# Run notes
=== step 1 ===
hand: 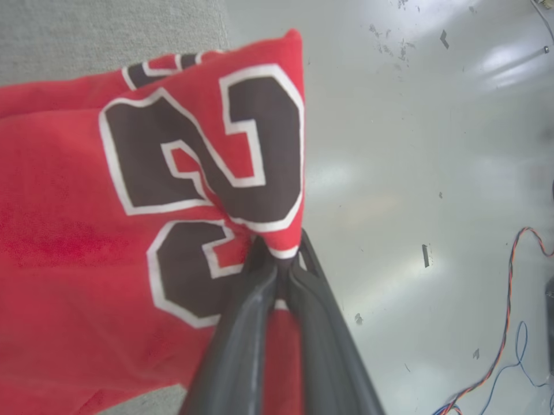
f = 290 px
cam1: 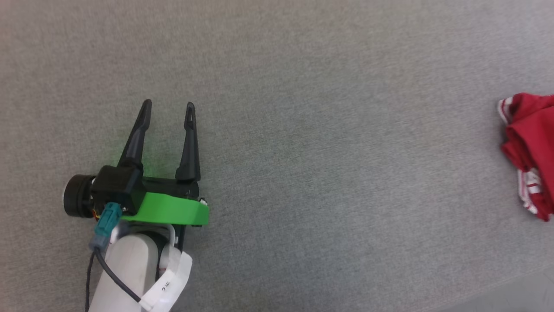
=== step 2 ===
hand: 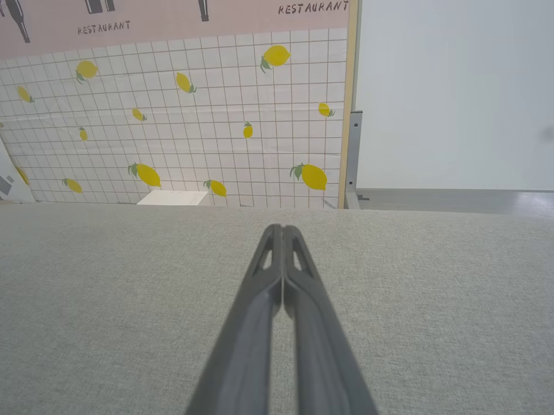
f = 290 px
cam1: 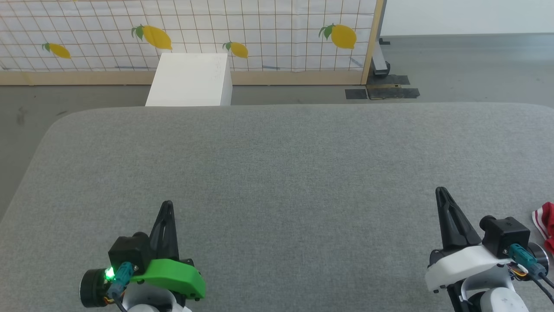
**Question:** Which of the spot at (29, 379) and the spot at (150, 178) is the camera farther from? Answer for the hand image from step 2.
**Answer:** The spot at (150, 178)

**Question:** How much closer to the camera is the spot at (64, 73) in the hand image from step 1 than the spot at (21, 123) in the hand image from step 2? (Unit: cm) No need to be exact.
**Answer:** 87 cm

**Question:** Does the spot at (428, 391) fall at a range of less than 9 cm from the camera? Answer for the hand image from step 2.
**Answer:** No

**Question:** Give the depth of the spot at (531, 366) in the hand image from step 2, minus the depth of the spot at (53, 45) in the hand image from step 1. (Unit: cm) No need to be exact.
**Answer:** 8 cm

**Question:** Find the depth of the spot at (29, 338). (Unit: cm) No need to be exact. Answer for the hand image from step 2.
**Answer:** Roughly 25 cm

